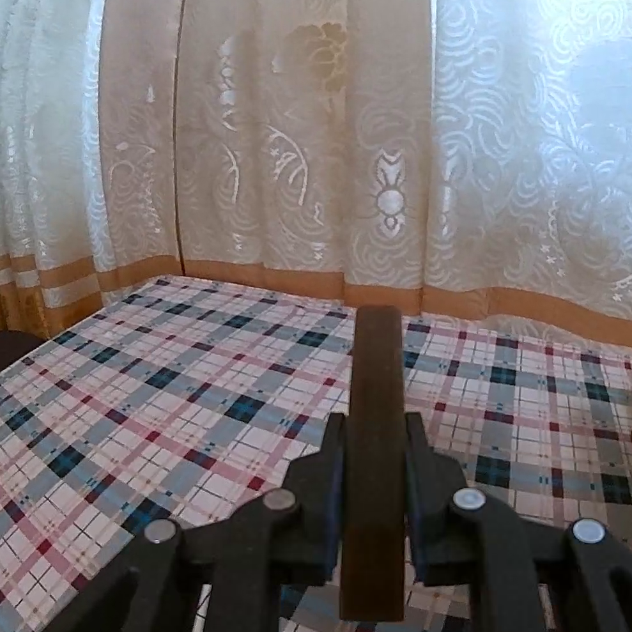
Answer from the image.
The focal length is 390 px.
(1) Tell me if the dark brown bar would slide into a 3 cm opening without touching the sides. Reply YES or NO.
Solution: YES
